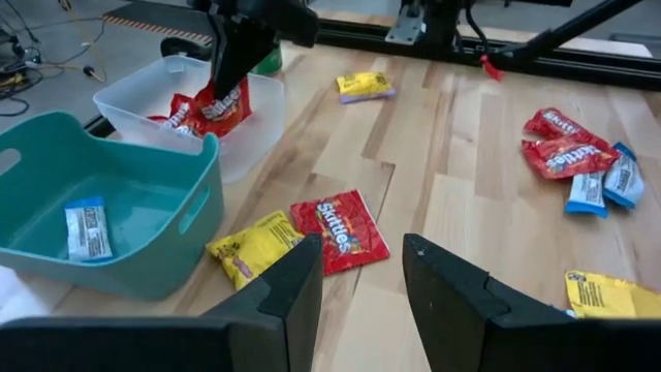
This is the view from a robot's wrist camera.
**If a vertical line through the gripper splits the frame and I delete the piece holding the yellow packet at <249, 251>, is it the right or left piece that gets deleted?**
Left

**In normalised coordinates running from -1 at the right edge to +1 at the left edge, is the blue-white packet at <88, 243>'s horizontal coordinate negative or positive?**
Positive

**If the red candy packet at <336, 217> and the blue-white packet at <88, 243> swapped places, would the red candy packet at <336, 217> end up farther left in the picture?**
Yes

